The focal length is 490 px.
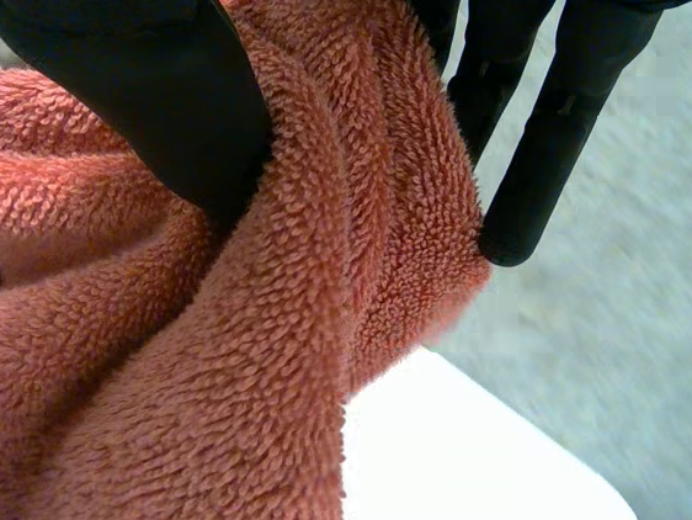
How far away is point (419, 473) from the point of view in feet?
1.310

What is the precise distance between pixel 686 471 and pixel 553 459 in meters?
0.170

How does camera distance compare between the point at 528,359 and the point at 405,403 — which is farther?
the point at 528,359

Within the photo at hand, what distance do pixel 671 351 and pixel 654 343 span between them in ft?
0.069

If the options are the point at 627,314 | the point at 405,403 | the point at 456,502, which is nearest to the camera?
the point at 456,502

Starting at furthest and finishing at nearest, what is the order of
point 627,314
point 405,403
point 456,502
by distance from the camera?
point 627,314
point 405,403
point 456,502

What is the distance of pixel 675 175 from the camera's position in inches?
21.16

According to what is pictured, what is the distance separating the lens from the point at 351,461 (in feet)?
1.201

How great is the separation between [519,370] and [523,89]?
353 mm

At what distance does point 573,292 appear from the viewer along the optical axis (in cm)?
59.2

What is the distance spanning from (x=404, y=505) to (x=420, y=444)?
8.7cm

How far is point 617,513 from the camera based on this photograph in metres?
0.550

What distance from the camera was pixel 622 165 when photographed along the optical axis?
1.813 ft

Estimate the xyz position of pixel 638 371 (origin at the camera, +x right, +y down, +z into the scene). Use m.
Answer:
(0.358, 0.136, 0.584)

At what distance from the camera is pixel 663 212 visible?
547 millimetres

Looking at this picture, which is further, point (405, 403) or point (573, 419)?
point (573, 419)

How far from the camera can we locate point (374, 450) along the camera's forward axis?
39.2 centimetres

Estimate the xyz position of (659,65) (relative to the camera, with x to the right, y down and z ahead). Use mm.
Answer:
(350, -217, 525)

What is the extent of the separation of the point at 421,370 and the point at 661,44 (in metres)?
0.457

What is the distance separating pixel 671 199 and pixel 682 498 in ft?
1.217

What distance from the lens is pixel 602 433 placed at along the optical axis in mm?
609

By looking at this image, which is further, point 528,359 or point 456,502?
point 528,359

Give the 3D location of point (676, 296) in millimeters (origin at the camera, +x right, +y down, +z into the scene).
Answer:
(389, 43, 558)
